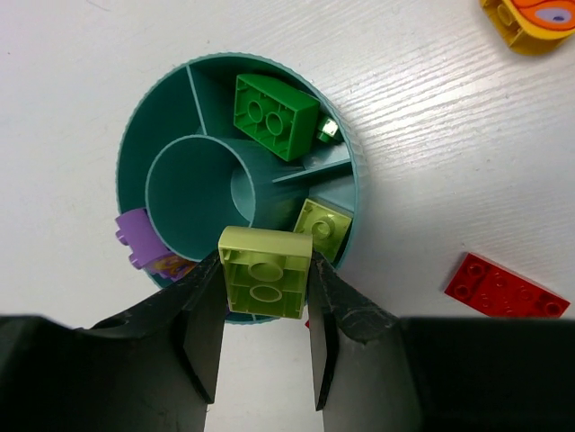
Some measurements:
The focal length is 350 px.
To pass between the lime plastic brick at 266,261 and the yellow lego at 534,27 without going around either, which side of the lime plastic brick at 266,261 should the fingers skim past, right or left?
Right.
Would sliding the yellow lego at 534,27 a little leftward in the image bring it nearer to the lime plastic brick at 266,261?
Yes.
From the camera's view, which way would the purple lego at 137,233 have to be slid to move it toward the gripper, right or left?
Right.
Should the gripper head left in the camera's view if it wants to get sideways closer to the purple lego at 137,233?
Yes.
